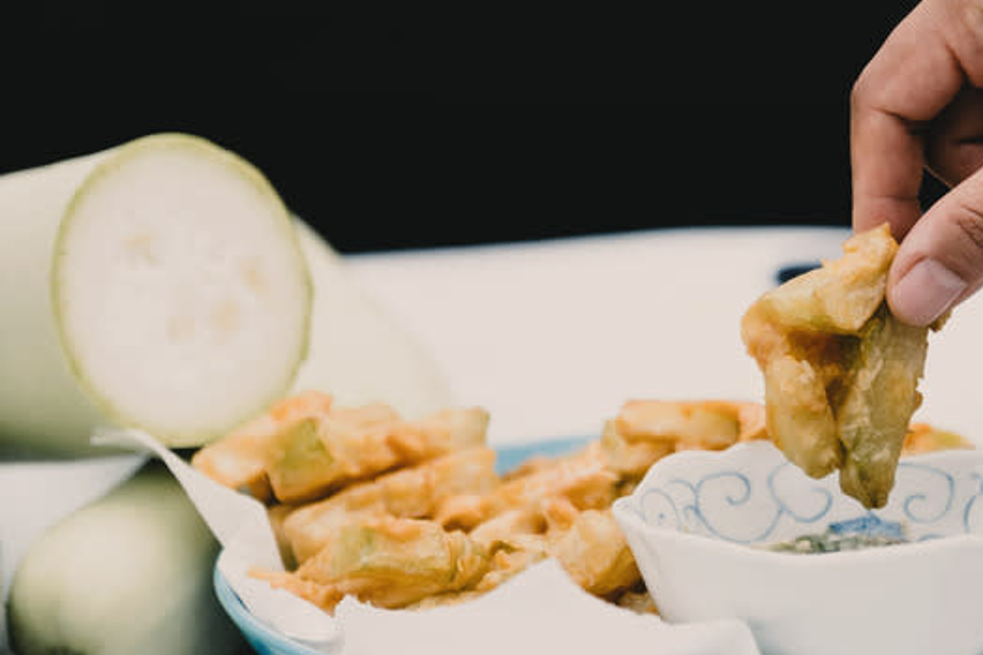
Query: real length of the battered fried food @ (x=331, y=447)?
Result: 0.076 m.
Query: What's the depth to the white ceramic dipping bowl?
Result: 0.452 m.
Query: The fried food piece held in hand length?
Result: 0.057 m.
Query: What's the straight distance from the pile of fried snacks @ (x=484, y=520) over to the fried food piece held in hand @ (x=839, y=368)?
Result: 0.115 m.
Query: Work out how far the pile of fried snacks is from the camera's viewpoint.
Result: 0.549 m.
